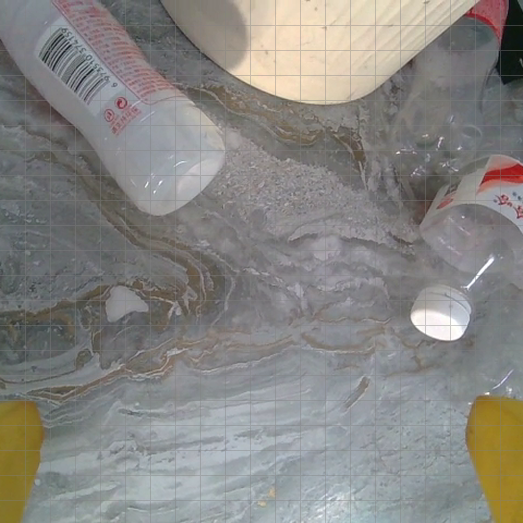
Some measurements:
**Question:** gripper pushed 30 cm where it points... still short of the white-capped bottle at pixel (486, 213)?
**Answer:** no

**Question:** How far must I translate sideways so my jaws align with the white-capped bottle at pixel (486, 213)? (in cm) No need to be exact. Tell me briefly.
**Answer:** About 14 cm right, I think.

